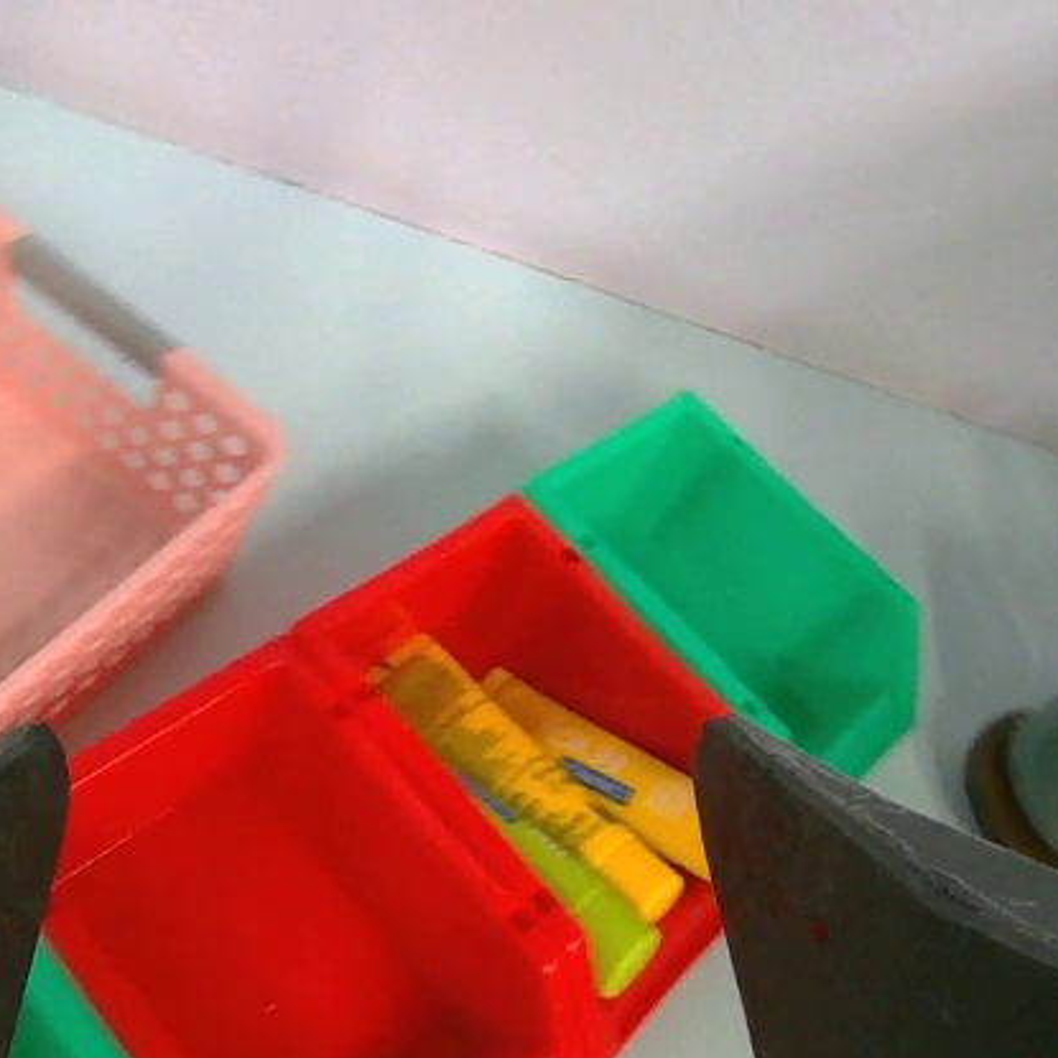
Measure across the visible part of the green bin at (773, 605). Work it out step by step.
Real size ≈ 18.9 cm
Opposite edges: (598, 441), (907, 730)
Apparent size = √((907 − 598)² + (730 − 441)²) = 423 px
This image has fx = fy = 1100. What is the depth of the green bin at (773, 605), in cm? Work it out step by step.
Distance = focal length × real size ÷ apparent size = 1100 × 18.9 ÷ 423 = 49.1 cm
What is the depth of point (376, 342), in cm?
58.3
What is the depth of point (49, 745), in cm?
14.4
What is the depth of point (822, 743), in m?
0.47
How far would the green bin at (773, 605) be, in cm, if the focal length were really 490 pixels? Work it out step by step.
Distance = focal length × real size ÷ apparent size = 490 × 18.9 ÷ 423 = 21.9 cm
